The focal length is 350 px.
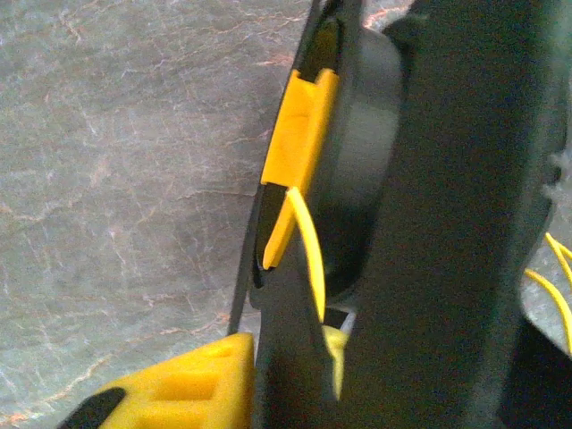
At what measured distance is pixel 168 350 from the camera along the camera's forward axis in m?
0.27

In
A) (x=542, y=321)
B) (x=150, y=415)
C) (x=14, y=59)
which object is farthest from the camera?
(x=542, y=321)

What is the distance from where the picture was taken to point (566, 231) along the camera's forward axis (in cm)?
34.2

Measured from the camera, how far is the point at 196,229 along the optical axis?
270 mm

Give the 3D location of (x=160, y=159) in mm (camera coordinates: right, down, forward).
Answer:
(-91, -42, 262)

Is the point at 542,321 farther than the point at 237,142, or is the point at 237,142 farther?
the point at 542,321

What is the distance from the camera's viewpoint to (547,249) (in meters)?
0.34

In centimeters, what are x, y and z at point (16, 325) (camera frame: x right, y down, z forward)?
(-18.9, 7.9, 24.8)

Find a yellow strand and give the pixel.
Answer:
(308, 241)

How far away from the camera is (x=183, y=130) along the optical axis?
10.42 inches

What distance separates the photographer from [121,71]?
0.833 ft

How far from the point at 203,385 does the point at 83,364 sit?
239mm

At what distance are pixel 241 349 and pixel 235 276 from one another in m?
0.20

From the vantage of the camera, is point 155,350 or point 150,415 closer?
point 150,415

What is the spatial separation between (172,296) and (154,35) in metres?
0.20

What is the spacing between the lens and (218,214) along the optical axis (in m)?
0.27

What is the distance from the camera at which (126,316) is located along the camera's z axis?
263mm

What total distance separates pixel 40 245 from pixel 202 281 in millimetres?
117

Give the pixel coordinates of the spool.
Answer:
(447, 223)
